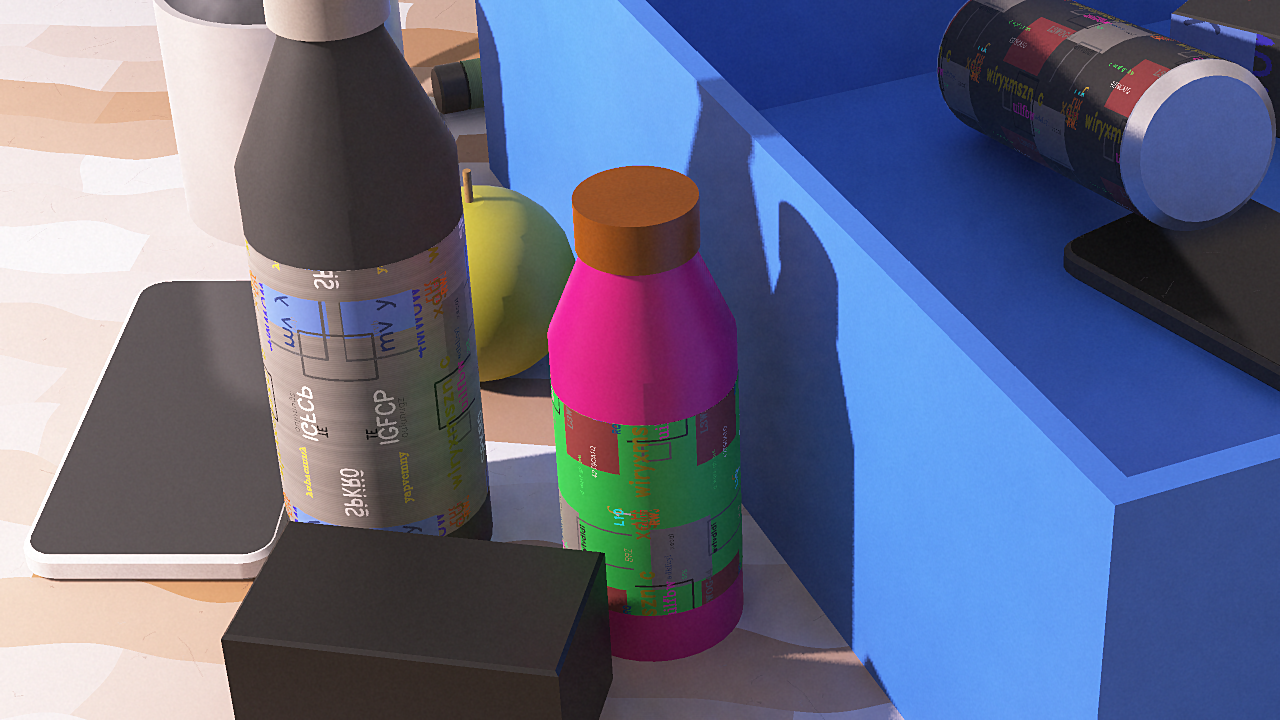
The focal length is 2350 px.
the block at [419, 630] distance from the bottle at [649, 415] = 7.4 centimetres
depth of the can at [1111, 106] = 70.6 centimetres
distance from camera to the block at [419, 630] = 54.8 centimetres
depth to the point at [608, 501] = 57.5 centimetres
measured depth of the phone at [170, 449] = 67.5 centimetres
